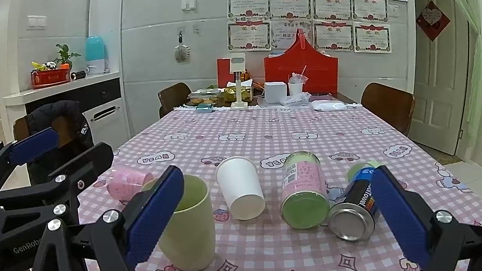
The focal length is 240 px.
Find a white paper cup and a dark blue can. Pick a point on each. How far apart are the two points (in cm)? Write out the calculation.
White paper cup: at (241, 188), depth ≈ 31.3 cm
Dark blue can: at (357, 213), depth ≈ 24.5 cm
Difference across the image ≈ 14.7 cm
Depth difference = 31.3 - 24.5 = 6.8 cm
Total distance = √(difference across the image² + depth difference²) = √(14.7² + 6.8²) = 16.2 cm
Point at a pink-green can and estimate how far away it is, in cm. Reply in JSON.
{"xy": [302, 190], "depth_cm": 28.5}
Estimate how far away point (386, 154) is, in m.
0.52
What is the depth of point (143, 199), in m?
0.08
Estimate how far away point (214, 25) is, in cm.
139.6
